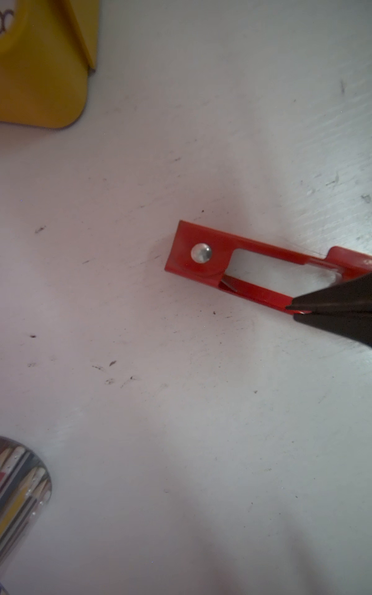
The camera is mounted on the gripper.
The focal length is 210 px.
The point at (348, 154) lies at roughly 0.13 meters from the camera.
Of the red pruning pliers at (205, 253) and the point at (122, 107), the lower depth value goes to the red pruning pliers at (205, 253).
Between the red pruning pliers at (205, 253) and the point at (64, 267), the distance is 0.10 meters.
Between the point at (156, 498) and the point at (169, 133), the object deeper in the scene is the point at (156, 498).
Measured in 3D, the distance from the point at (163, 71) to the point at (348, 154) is 0.11 meters.
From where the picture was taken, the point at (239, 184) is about 0.13 meters away.
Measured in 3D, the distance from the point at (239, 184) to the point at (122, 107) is 0.08 meters.
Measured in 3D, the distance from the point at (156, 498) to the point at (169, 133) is 0.28 meters.
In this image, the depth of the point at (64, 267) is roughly 0.15 meters.
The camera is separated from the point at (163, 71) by 0.12 meters.
